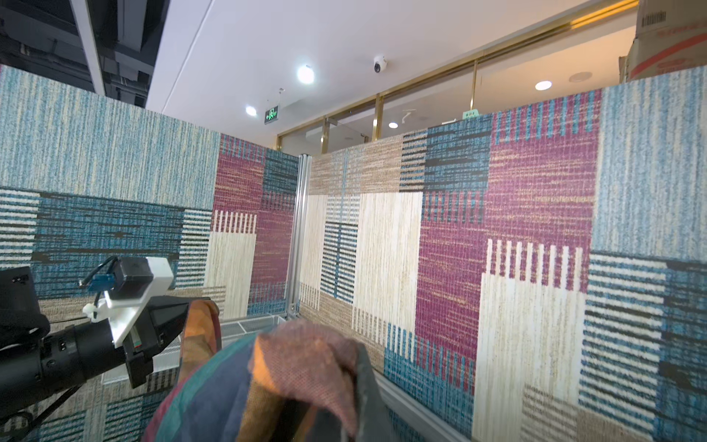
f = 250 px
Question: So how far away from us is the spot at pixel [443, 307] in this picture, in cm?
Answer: Approximately 51.1 centimetres.

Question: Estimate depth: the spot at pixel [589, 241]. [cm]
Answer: 35.5 centimetres, roughly.

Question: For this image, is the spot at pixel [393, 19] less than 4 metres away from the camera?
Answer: yes

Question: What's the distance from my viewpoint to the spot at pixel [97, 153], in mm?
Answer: Approximately 563 millimetres.

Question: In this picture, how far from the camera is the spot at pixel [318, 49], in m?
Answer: About 2.037 metres from the camera.

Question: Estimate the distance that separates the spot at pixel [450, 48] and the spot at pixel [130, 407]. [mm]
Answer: The distance is about 2413 millimetres.

